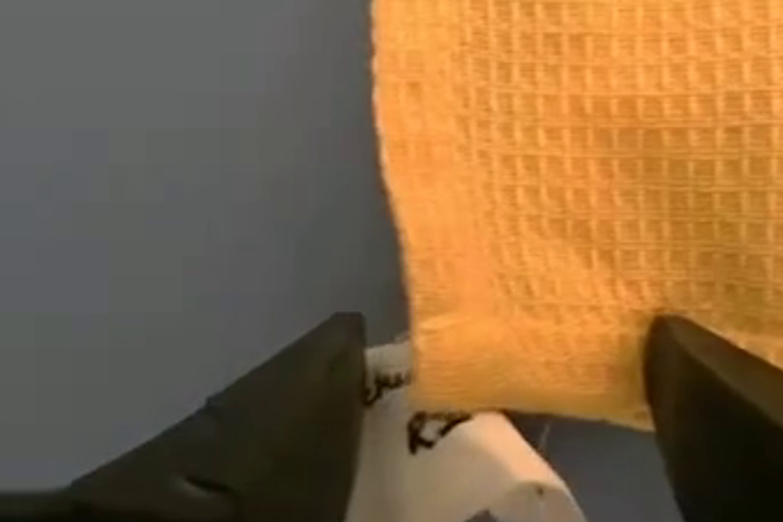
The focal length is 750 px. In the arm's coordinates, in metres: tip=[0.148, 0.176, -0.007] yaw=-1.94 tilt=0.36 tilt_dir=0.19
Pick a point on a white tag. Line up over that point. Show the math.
White tag: at (449, 463)
Going straight down, the gripper lands at: (515, 340)
Offset right in the image ≈ -0.008 m
Offset up in the image ≈ -0.015 m
Image right, in the arm's axes = (cos(yaw), sin(yaw)) = (cos(-1.94), sin(-1.94)) = (-0.361, -0.933)
Image up, in the arm's axes = (-sin(yaw), cos(yaw)) = (0.933, -0.361)
Move = offset right × image right + offset up × image up = -0.008 × (-0.361, -0.933) + (-0.015) × (0.933, -0.361) = (-0.011, 0.013) m
New position = tip + move = (0.148, 0.176) + (-0.011, 0.013) = (0.137, 0.189) m
Distance to move = √((-0.011)² + 0.013²) = 0.017 m
Lined up already (within 0.02 m)? 0.017 < 0.02, so yes
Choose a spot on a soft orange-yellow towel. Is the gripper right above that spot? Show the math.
Soft orange-yellow towel: at (777, 21)
Going straight down, the gripper lands at: (515, 340)
Offset right in the image ≈ 0.037 m
Offset up in the image ≈ 0.046 m
Image right, in the arm's axes = (cos(yaw), sin(yaw)) = (cos(-1.94), sin(-1.94)) = (-0.361, -0.933)
Image up, in the arm's axes = (-sin(yaw), cos(yaw)) = (0.933, -0.361)
Move = offset right × image right + offset up × image up = 0.037 × (-0.361, -0.933) + 0.046 × (0.933, -0.361) = (0.030, -0.051) m
New position = tip + move = (0.148, 0.176) + (0.030, -0.051) = (0.178, 0.125) m
Distance to move = √(0.030² + (-0.051)²) = 0.059 m
Lined up (within 0.02 m)? 0.059 ≥ 0.02, so no
